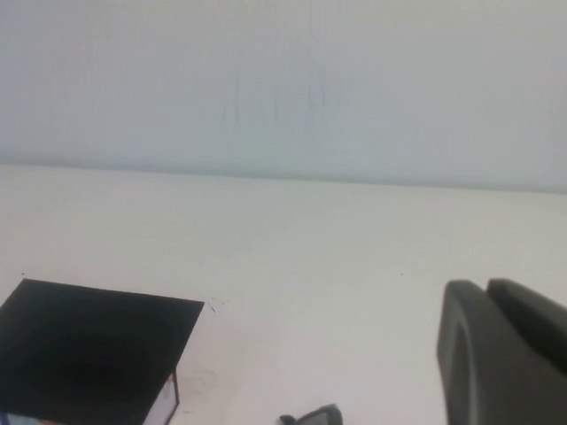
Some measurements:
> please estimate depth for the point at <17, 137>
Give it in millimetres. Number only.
798
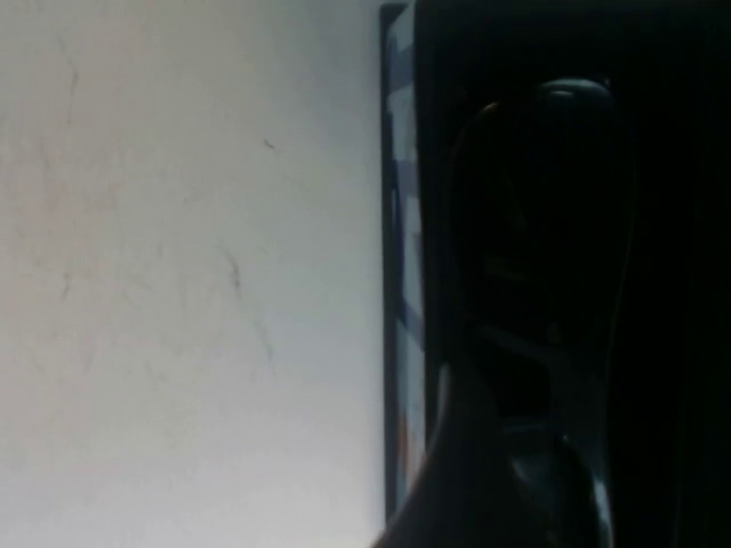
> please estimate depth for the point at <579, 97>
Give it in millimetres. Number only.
175
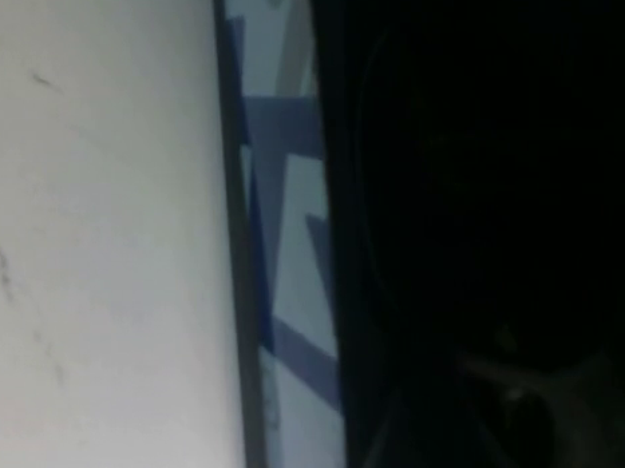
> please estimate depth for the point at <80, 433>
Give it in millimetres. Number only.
149
